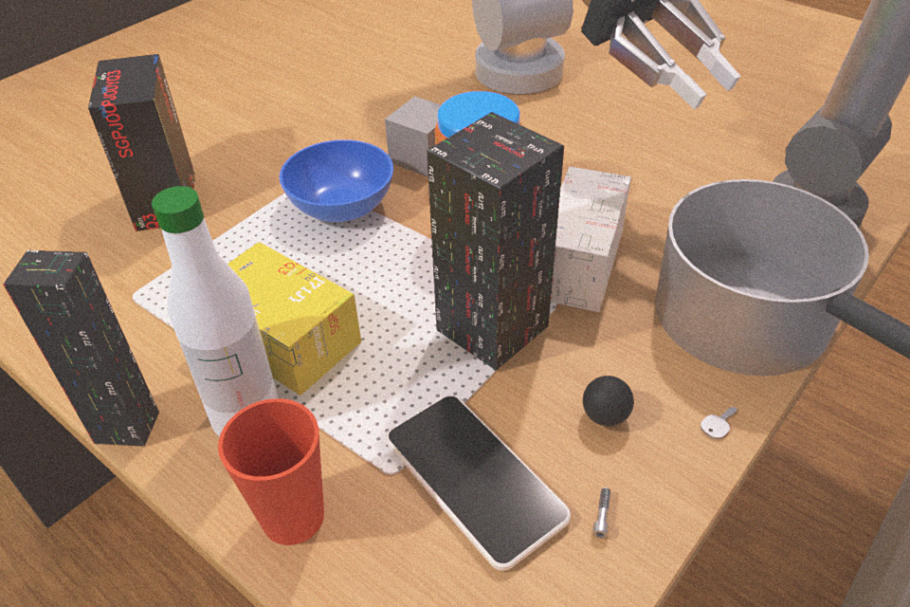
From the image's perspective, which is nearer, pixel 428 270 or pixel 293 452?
pixel 293 452

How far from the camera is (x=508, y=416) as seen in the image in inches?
26.99

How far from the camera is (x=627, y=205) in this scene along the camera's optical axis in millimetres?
895

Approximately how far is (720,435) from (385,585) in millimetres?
301

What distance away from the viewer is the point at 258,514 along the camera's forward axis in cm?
57.0

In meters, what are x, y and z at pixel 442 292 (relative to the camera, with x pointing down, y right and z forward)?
(-0.010, -0.011, 0.712)

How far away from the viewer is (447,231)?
0.655 meters

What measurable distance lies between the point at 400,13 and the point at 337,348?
738 millimetres

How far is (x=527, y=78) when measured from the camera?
1.052 meters

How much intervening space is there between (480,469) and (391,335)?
177 mm

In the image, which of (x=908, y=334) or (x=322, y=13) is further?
(x=322, y=13)

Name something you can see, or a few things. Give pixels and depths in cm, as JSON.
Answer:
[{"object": "key", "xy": [717, 424], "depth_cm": 67.1}, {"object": "box", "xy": [494, 235], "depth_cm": 61.3}]

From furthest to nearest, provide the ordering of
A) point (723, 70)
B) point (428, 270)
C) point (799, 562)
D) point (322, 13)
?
point (799, 562) > point (322, 13) > point (428, 270) > point (723, 70)

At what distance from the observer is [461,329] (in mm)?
723

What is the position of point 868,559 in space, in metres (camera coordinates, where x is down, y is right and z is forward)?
(0.453, 0.734, 1.407)

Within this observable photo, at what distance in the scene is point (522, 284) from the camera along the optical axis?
2.217 ft

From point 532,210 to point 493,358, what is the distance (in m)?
0.150

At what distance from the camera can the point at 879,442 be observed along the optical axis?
1.684 metres
